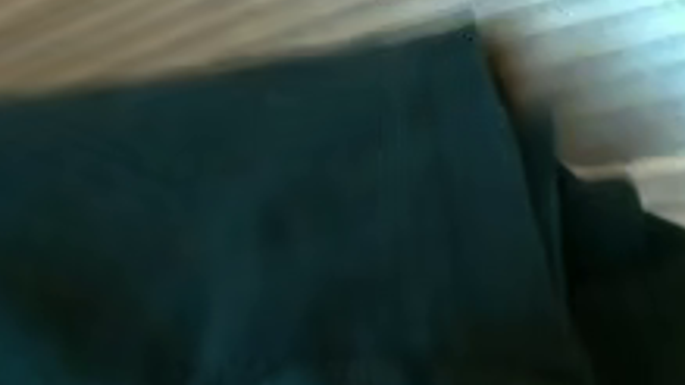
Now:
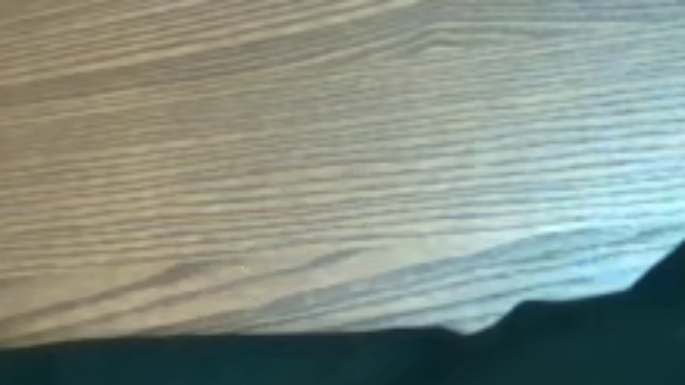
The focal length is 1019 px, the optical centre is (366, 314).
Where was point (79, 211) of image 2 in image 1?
out of view
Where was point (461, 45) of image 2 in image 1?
out of view
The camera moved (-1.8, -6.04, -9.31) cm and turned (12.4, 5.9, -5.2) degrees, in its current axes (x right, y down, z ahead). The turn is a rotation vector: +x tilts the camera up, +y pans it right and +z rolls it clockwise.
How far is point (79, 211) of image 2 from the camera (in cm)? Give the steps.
Match in image 1: out of view, so can't triangulate
Depth by eye ~ 47.6 cm
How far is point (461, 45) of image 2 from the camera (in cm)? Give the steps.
Match in image 1: out of view, so can't triangulate
Depth by eye ~ 42.2 cm
